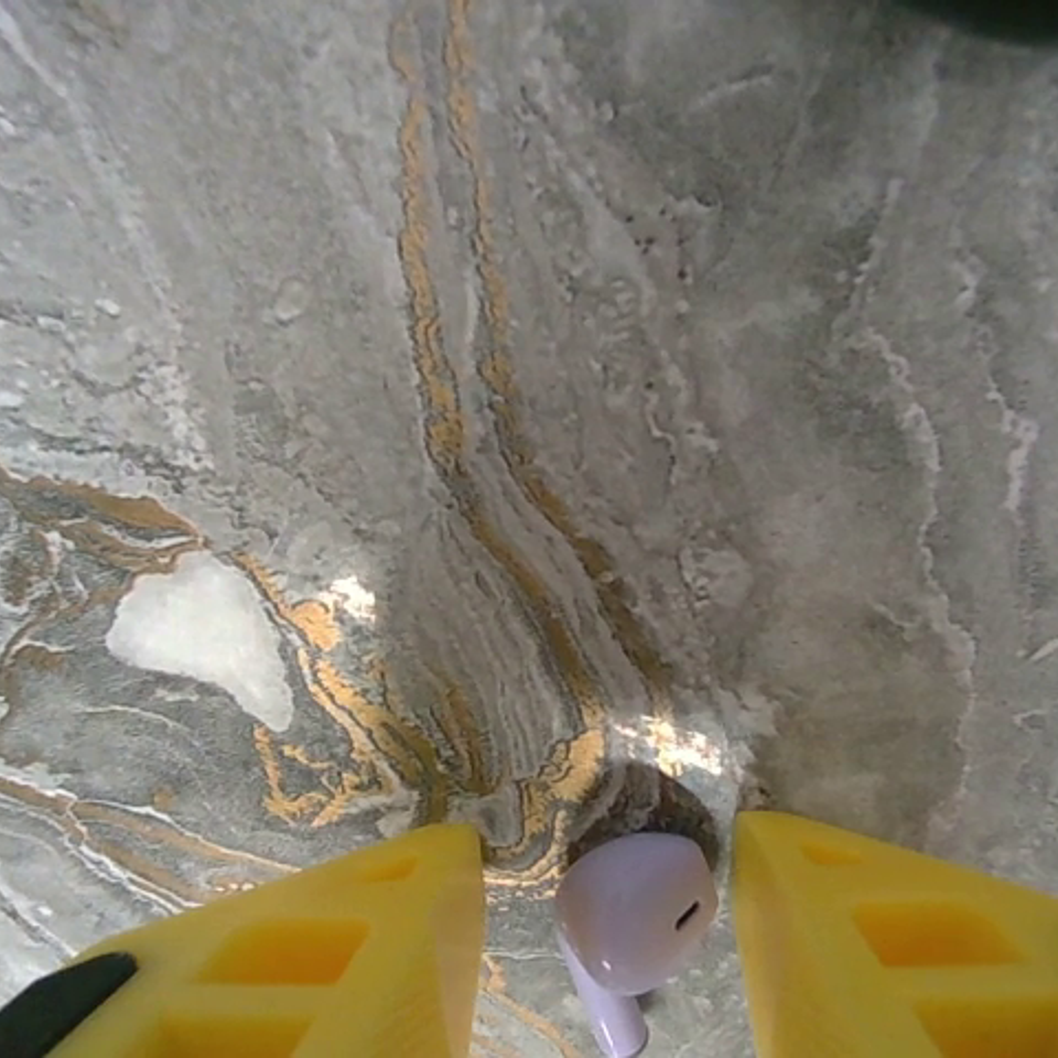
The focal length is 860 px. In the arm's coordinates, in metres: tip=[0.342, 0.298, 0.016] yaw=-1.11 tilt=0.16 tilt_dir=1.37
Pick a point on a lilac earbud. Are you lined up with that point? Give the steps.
Lilac earbud: pixel (635, 902)
Where the gripper would land: (607, 855)
Error right in the image ≈ 0.003 m
Error up in the image ≈ 0.000 m
Image right, in the arm's axes = (cos(yaw), sin(yaw)) = (cos(-1.11), sin(-1.11)) = (0.445, -0.896)
Image up, in the arm's axes = (-sin(yaw), cos(yaw)) = (0.896, 0.445)
Move = error right × image right + error up × image up = 0.003 × (0.445, -0.896) + 0.000 × (0.896, 0.445) = (0.001, -0.003) m
Goal = tip + move = (0.342, 0.298) + (0.001, -0.003) = (0.343, 0.295) m
Distance to move = √(0.001² + (-0.003)²) = 0.003 m
Lined up (within 0.02 m)? 0.003 < 0.02, so yes
